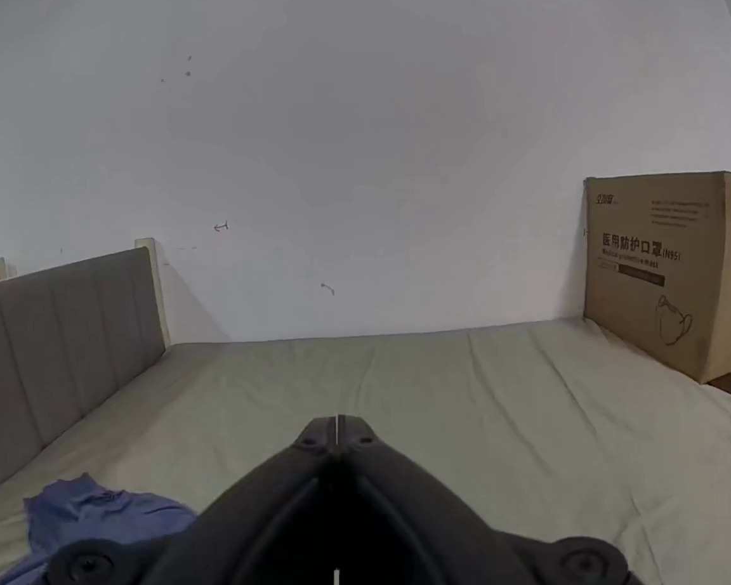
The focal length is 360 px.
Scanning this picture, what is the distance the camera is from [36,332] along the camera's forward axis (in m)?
0.537

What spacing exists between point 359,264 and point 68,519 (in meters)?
0.999

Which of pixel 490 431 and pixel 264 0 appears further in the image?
pixel 264 0

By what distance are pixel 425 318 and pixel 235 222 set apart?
694mm

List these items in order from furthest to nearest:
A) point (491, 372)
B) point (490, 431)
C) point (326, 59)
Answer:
point (326, 59) → point (491, 372) → point (490, 431)

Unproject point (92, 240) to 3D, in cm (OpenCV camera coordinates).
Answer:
(-100.0, -18.3, 106.8)

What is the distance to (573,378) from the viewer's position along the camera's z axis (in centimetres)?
76.6

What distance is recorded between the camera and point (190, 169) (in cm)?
104.1

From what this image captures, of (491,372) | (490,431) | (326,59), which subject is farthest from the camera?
(326,59)

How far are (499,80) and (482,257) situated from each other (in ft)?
1.953

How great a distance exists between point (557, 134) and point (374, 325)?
910mm

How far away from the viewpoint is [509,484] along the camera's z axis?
0.478 m

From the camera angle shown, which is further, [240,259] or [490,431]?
[240,259]

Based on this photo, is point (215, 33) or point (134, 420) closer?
point (134, 420)

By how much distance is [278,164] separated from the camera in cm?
105.4

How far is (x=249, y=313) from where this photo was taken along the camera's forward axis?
1160 millimetres

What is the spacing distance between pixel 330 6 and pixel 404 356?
3.717ft

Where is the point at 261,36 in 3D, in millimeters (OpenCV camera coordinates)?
(-324, -834, 946)

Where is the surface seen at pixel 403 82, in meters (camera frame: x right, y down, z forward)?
(0.132, -0.656, 1.004)

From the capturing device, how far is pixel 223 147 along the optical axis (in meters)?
1.032

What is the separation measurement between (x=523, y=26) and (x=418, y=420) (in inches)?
50.02

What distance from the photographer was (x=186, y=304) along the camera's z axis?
1144 mm

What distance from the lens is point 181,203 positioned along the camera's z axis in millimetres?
1065
